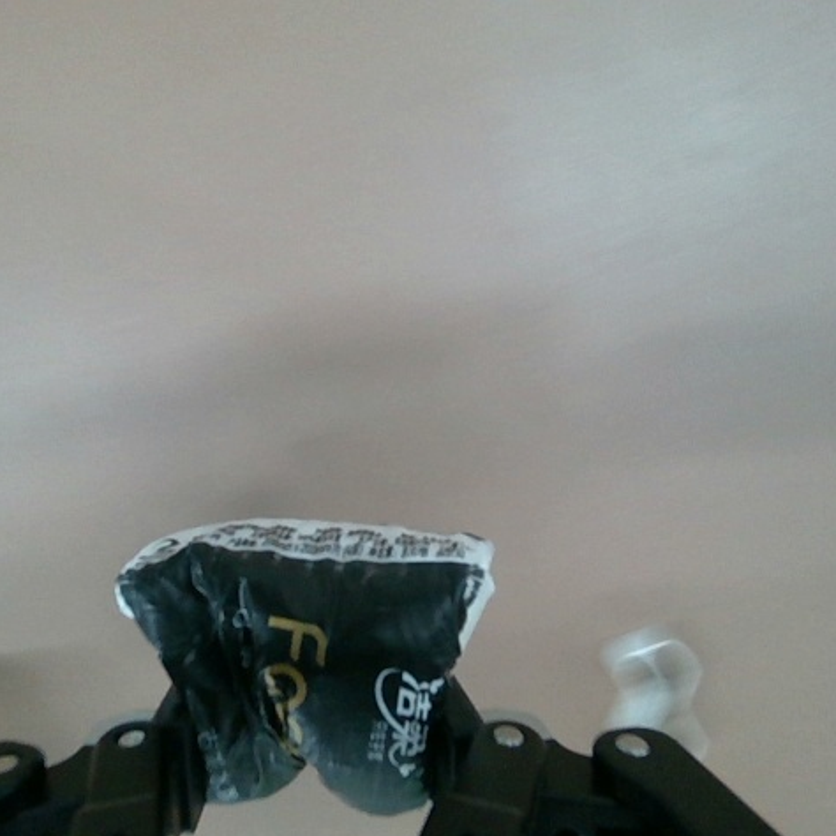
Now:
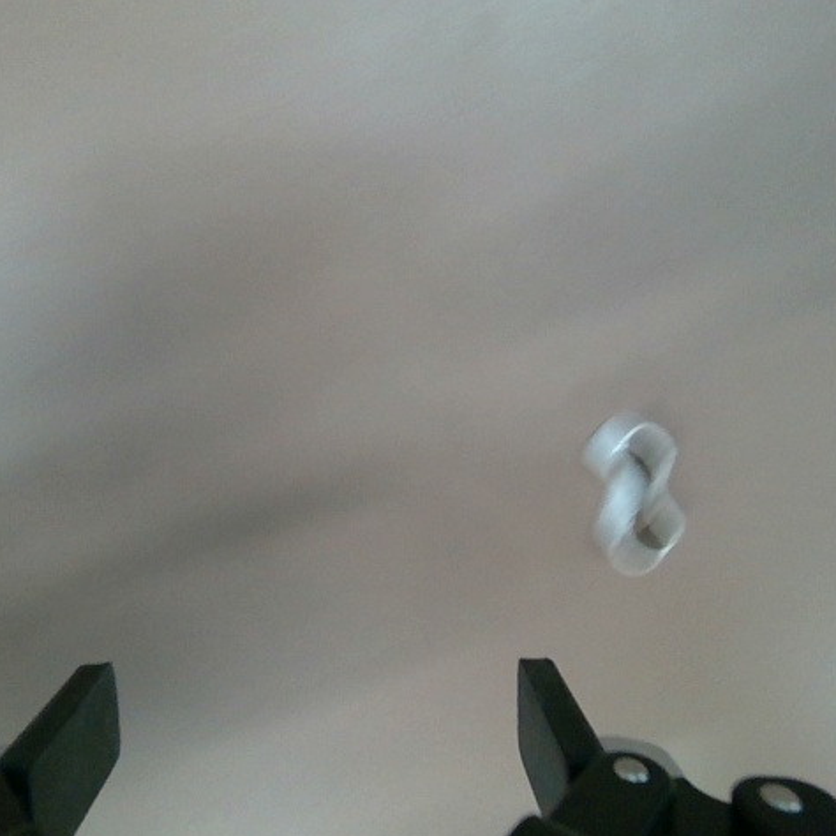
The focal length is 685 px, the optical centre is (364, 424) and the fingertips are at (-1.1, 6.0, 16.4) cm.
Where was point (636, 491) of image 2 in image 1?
[660, 701]
